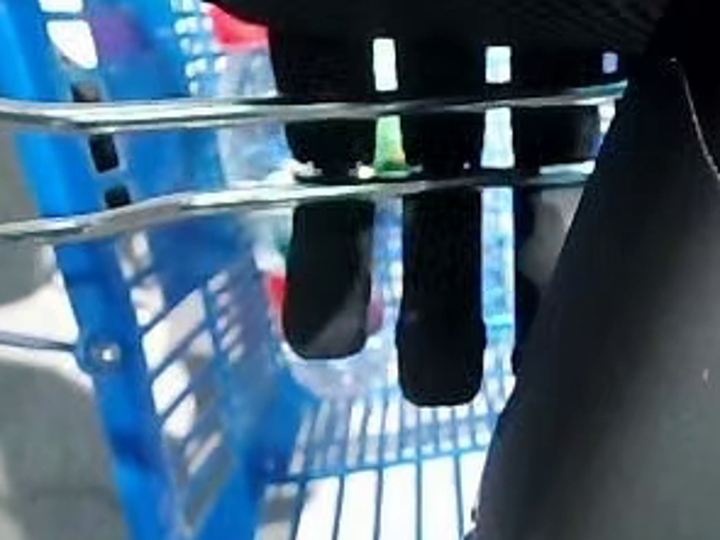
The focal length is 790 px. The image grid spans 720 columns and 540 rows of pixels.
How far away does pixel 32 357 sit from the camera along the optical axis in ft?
1.811

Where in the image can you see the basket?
[111, 326]

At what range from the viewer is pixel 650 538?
0.074 meters

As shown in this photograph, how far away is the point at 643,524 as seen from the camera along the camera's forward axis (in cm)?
7.4

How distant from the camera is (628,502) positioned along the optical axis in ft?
0.243

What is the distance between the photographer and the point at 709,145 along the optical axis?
0.204 ft
